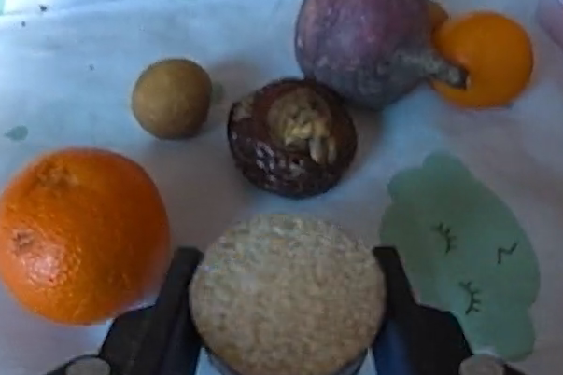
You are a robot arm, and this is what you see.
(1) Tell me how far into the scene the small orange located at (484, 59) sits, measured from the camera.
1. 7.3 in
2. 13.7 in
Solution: 1
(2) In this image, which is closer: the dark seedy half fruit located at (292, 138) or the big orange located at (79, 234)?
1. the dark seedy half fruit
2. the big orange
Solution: 2
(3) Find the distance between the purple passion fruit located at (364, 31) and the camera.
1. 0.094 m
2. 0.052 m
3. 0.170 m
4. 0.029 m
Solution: 3
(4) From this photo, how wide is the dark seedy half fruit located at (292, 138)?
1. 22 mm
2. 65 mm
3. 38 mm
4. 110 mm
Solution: 3
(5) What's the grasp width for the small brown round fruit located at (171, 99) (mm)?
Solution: 26 mm.
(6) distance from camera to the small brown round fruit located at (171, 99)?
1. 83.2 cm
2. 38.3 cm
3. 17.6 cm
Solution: 3
